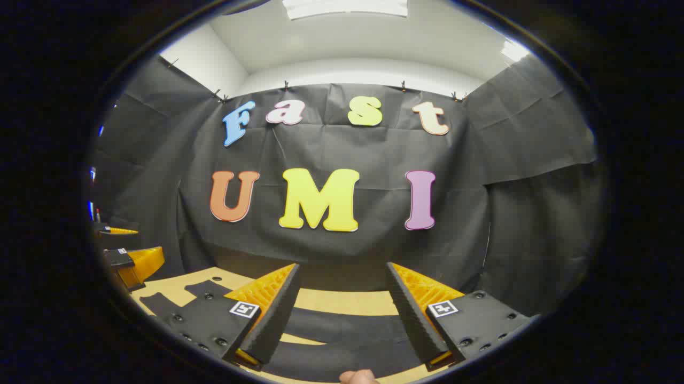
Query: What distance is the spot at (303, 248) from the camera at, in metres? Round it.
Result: 0.70 metres.
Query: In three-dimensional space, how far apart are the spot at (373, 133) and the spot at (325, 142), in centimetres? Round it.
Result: 26 centimetres.
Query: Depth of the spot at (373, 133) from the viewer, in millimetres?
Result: 849 millimetres.
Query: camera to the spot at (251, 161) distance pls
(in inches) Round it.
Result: 31 inches.
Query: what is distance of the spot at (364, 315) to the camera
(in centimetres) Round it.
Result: 47 centimetres.
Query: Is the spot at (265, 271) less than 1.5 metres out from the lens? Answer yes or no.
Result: Yes.
